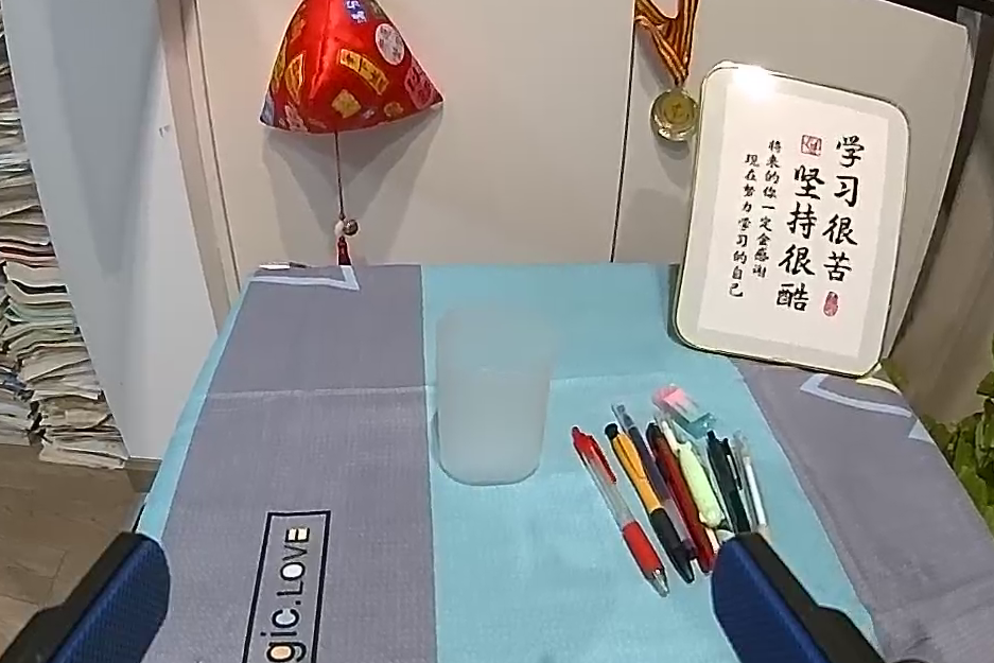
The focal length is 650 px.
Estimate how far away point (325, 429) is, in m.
0.443
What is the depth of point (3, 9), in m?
0.575
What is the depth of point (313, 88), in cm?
56.2
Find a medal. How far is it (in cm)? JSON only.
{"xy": [672, 31], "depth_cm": 66.1}
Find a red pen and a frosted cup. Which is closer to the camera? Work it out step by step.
Red pen: at (590, 453), depth ≈ 41.9 cm
Frosted cup: at (501, 423), depth ≈ 37.3 cm
Compare the depths: 37.3 < 41.9
Answer: frosted cup
